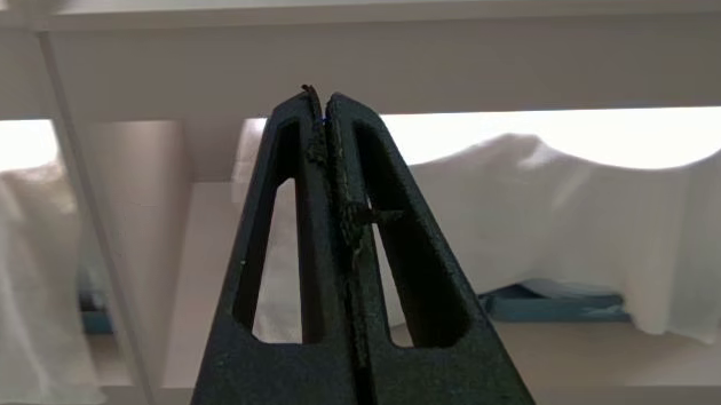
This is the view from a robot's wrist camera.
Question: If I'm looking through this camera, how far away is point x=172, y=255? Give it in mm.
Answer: Its depth is about 910 mm.

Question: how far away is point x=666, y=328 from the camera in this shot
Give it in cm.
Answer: I'd say 86.6 cm.

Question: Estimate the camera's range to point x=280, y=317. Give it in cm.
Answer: I'd estimate 87.6 cm.

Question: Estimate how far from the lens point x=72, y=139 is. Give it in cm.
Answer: 58.4 cm.

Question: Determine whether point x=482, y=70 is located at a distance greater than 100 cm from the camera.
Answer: No

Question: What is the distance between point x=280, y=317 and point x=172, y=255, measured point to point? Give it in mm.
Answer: It's about 159 mm.

